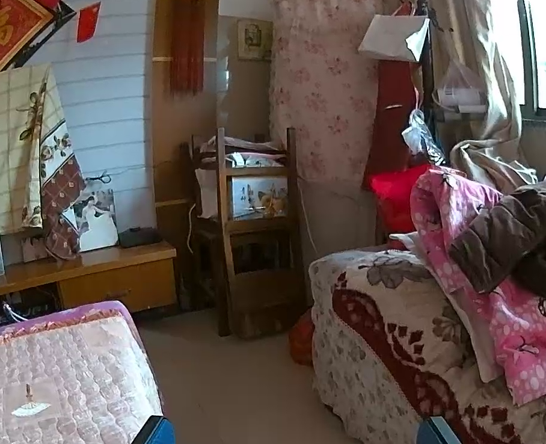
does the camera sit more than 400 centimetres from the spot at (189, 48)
no
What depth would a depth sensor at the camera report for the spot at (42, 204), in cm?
137 centimetres
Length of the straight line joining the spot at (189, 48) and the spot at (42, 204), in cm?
104 centimetres
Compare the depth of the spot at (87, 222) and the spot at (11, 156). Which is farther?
the spot at (87, 222)
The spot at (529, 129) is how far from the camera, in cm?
124 centimetres
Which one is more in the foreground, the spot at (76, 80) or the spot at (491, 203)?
the spot at (491, 203)
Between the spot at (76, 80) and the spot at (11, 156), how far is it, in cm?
48 centimetres
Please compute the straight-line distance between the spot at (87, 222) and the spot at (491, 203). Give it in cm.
165 centimetres
